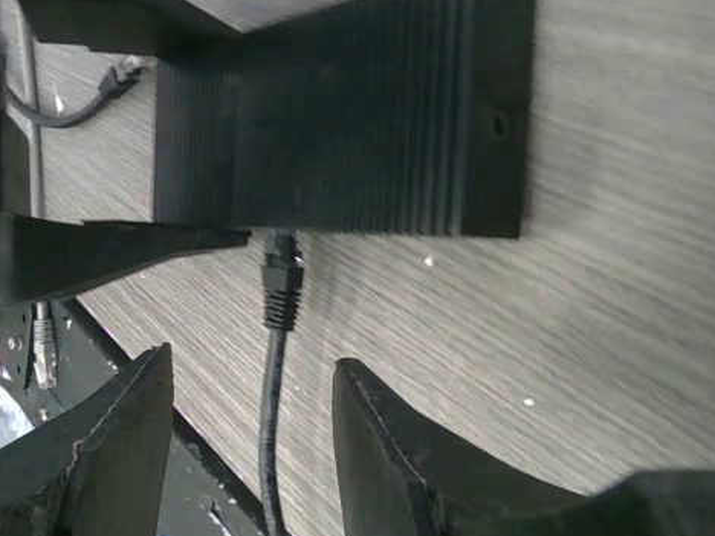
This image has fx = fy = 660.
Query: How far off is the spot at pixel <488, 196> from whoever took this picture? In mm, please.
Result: The depth is 169 mm.
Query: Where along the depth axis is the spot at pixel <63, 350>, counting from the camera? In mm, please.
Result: 386 mm, roughly.
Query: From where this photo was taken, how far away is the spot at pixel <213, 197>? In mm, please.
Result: The camera is 226 mm from the spot at pixel <213, 197>.
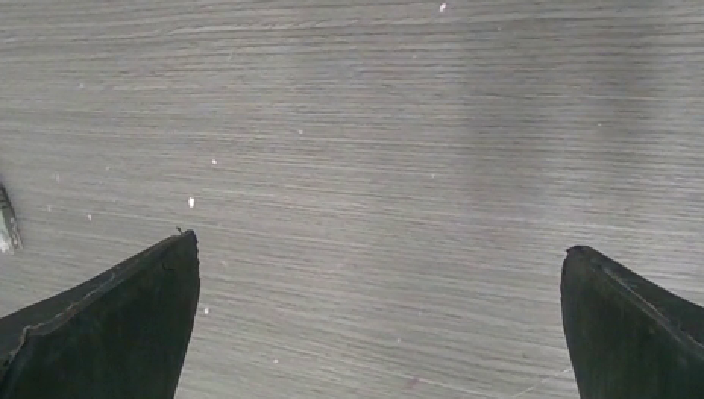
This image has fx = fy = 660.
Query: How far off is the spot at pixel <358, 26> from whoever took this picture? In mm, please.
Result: The depth is 294 mm.
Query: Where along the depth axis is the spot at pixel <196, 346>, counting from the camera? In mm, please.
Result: 385 mm, roughly.
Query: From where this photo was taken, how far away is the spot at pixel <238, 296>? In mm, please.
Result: The camera is 362 mm from the spot at pixel <238, 296>.
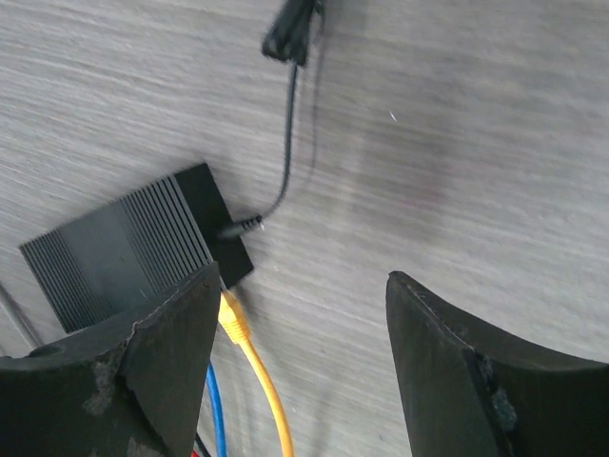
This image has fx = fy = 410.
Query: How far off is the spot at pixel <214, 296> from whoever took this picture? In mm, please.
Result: The depth is 142 mm.
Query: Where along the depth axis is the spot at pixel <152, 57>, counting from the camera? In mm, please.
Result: 214 mm, roughly.
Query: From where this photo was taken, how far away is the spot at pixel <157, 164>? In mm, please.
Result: The camera is 234 mm from the spot at pixel <157, 164>.
